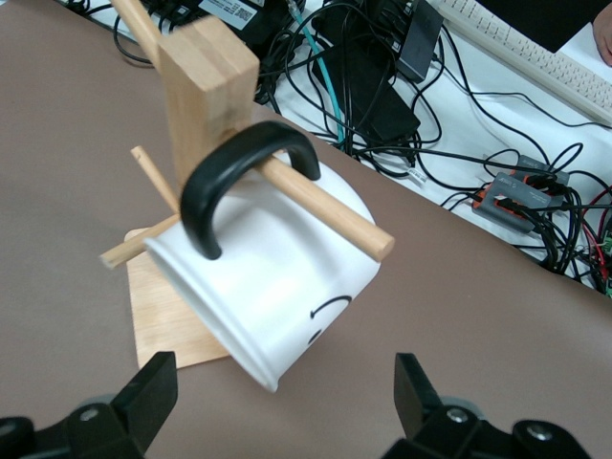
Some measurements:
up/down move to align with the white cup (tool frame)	up: 45 mm
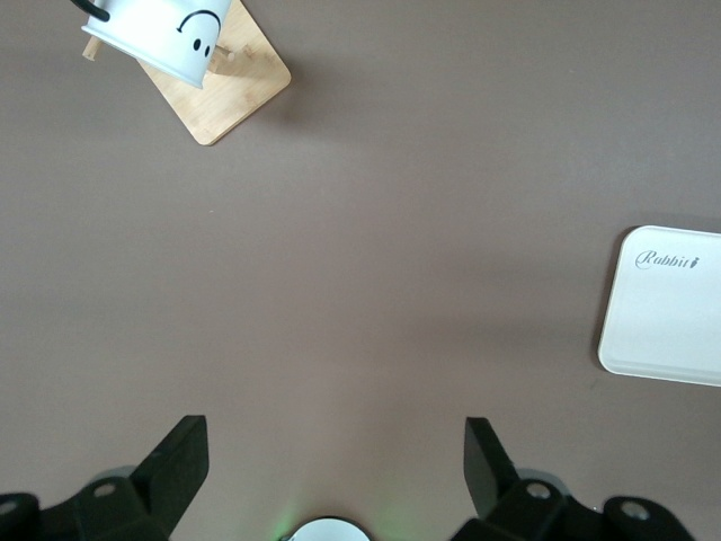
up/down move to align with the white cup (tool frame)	up: 231 mm
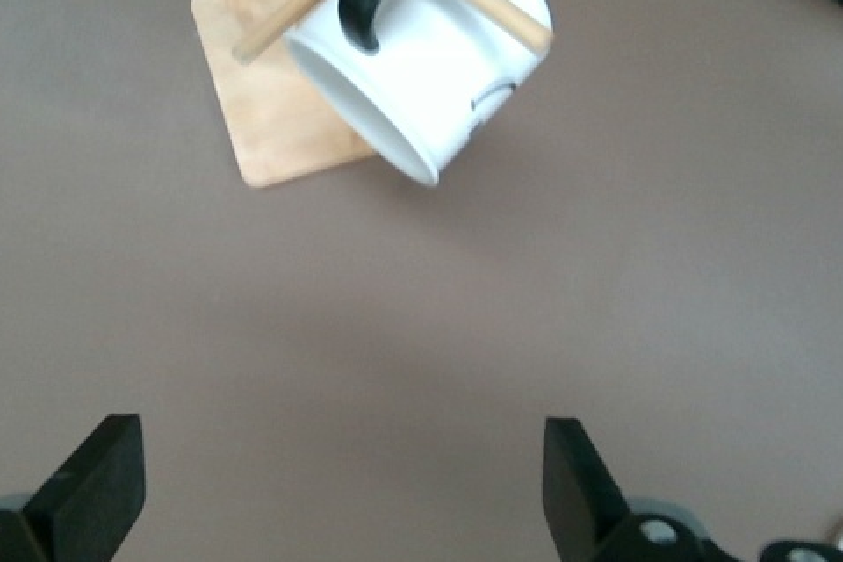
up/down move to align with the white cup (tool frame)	up: 105 mm
